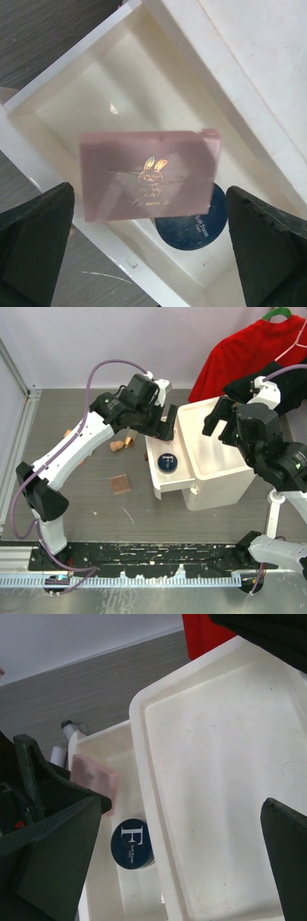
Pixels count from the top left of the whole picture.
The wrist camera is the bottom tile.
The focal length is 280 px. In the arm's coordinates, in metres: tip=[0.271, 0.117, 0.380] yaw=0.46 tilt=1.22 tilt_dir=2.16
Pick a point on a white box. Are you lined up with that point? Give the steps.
White box: pixel (236, 773)
Where the gripper would land if it went straight down: (226, 829)
Offset right in the image ~ 0.014 m
Offset up in the image ~ 0.053 m
Image right, in the arm's axes = (cos(yaw), sin(yaw)) = (cos(0.46), sin(0.46)) = (0.896, 0.444)
Image up, in the arm's axes = (-sin(yaw), cos(yaw)) = (-0.444, 0.896)
Move = offset right * image right + offset up * image up = 0.014 * (0.896, 0.444) + 0.053 * (-0.444, 0.896) = (-0.011, 0.054) m
Goal = tip + move = (0.271, 0.117) + (-0.011, 0.054) = (0.260, 0.171) m
Distance to move = sqrt((-0.011)**2 + 0.054**2) = 0.055 m
Lined up (within 0.02 m)? 0.055 >= 0.02, so no
